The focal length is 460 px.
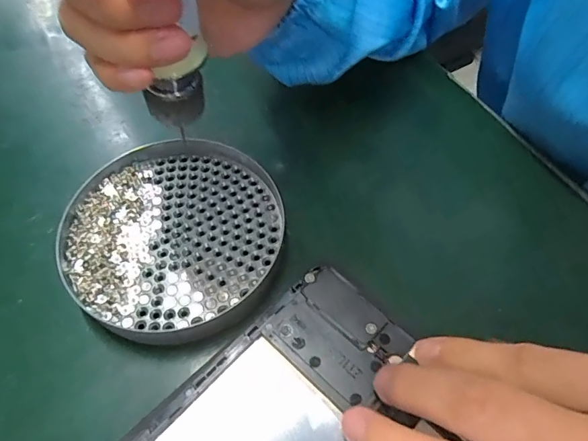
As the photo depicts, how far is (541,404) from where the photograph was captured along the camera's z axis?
0.454ft

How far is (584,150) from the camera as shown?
0.810ft

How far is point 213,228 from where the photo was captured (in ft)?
0.81

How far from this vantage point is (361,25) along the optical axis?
0.25 meters

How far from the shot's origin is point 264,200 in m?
0.26

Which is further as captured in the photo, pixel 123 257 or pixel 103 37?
pixel 123 257

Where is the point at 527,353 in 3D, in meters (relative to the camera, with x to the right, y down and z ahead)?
(0.082, 0.047, 0.161)

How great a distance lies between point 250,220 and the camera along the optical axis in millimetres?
249

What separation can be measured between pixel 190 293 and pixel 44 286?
0.266 feet

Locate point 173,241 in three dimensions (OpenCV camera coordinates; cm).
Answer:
(-6.4, 1.1, 24.3)

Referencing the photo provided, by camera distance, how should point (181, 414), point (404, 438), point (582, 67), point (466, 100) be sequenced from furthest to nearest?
1. point (466, 100)
2. point (582, 67)
3. point (181, 414)
4. point (404, 438)

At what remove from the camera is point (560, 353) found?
157 millimetres

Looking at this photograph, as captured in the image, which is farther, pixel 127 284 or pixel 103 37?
pixel 127 284

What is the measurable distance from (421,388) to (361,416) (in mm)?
25

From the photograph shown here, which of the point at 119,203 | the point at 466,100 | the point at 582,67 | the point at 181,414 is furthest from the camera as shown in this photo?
the point at 466,100

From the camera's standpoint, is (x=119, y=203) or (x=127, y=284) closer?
(x=127, y=284)

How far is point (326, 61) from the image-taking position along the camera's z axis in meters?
0.26

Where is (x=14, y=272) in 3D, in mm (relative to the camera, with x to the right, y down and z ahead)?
(-148, 28, 243)

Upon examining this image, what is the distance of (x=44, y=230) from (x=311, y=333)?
0.17m

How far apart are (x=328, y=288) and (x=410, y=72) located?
7.68 inches

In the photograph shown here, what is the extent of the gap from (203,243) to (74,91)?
0.556ft

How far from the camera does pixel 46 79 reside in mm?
328

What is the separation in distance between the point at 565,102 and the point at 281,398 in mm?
201
